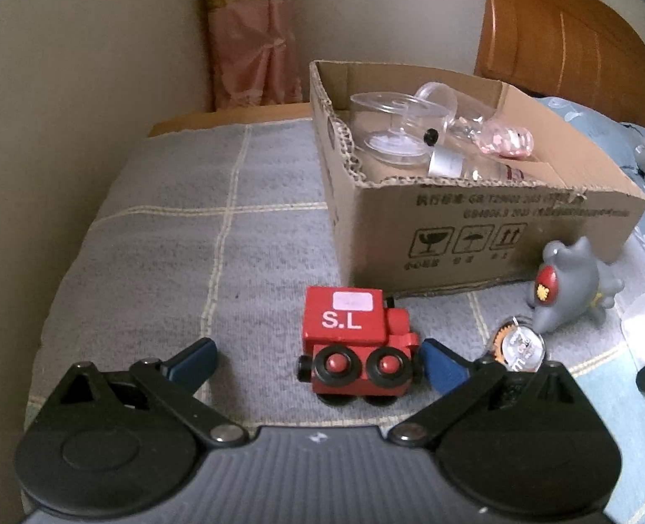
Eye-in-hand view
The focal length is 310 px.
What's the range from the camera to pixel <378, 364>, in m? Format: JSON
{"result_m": 0.115}
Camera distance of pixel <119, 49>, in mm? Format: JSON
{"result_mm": 285}
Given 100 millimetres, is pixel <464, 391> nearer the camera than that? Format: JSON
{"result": true}
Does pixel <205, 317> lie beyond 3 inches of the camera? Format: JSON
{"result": true}
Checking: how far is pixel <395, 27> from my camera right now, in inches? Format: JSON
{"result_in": 34.6}
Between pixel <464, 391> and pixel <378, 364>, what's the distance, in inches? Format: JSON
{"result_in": 1.8}
